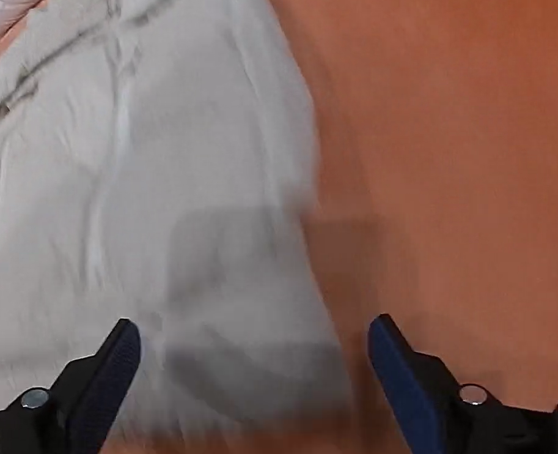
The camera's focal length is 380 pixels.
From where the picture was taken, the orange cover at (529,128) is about 12.5 cm away.
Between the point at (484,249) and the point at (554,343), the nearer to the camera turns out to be the point at (554,343).
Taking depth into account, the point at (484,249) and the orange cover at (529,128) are 5.6 cm apart.
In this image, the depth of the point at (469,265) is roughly 12.1 cm.
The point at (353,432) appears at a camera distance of 11.4 cm.
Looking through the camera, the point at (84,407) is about 6.9 cm away.
